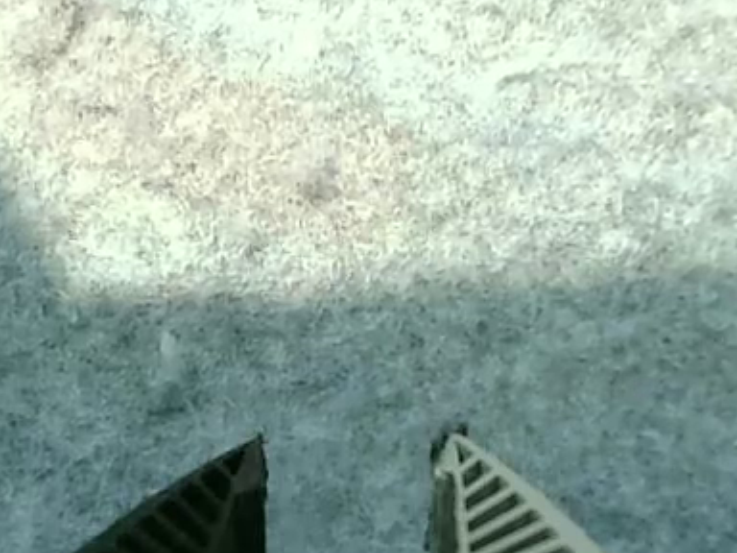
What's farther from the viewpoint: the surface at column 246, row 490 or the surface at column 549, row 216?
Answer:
The surface at column 549, row 216
